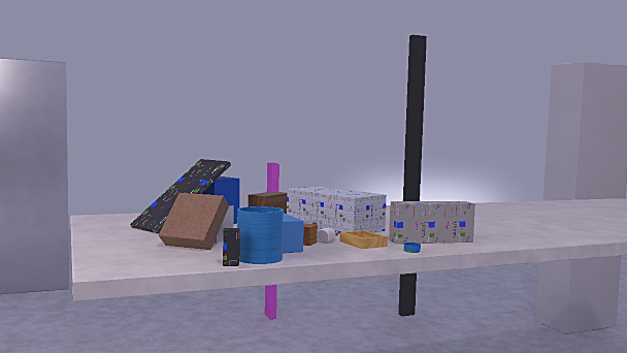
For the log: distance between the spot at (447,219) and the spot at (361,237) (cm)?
18.9
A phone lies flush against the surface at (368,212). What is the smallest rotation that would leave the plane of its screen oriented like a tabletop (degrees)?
90
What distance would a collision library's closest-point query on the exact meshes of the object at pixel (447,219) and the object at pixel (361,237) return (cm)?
3.1
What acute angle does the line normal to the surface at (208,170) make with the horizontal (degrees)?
54
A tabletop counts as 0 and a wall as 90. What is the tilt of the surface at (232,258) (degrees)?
90
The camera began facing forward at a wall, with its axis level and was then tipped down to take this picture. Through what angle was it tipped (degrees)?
5
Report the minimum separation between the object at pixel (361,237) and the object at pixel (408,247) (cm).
4.0
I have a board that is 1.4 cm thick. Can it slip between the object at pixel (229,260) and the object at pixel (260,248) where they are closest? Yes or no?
no
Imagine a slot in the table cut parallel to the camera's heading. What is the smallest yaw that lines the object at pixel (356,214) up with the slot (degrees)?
45
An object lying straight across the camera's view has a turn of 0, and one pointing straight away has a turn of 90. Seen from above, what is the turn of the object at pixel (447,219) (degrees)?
13
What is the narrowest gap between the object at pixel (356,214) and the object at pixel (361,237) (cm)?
3.9
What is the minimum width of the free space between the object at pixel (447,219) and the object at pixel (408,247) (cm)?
5.0
